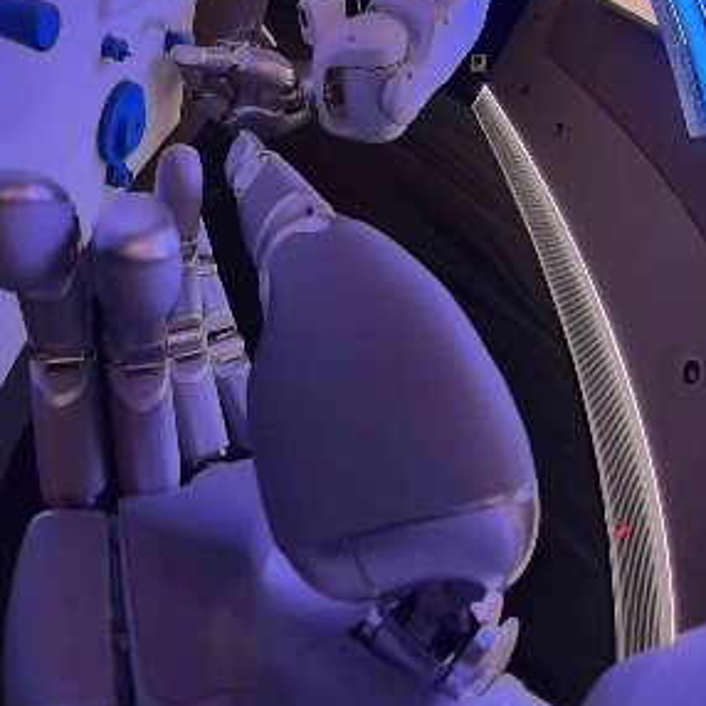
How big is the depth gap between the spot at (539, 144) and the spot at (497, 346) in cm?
About 71 centimetres.

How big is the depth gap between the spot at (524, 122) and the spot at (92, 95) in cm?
About 201 centimetres.

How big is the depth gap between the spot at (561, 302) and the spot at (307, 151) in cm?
About 50 centimetres.

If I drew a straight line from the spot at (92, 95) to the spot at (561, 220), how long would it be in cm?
About 217 centimetres.

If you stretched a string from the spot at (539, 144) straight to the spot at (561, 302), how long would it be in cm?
About 100 centimetres.

